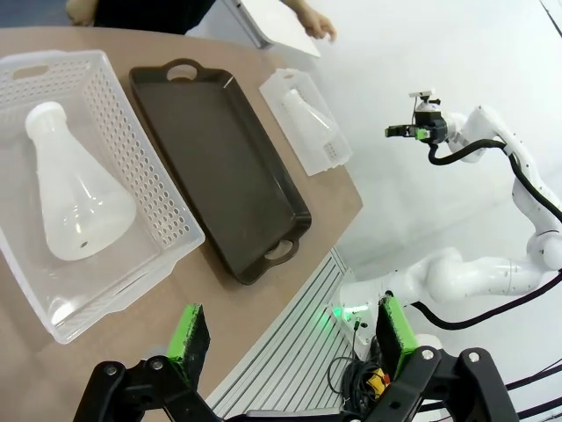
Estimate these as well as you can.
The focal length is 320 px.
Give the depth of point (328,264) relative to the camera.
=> 1.026 metres
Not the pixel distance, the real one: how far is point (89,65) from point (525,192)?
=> 0.938 metres
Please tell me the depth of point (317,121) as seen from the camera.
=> 0.852 metres
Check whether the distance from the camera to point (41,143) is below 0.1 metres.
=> no
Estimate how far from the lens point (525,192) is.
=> 0.643 metres
